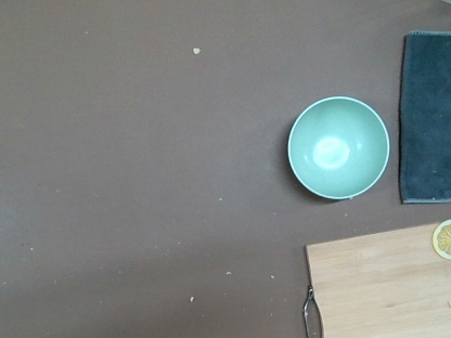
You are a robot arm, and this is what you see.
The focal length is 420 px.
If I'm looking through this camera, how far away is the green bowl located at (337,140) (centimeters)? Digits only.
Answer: 58.4
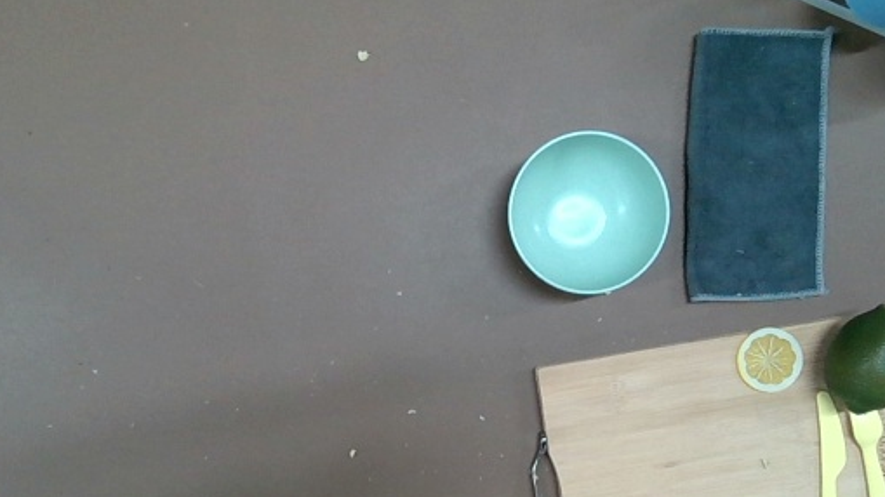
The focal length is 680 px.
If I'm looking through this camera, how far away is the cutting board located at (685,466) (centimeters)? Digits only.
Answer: 60.4
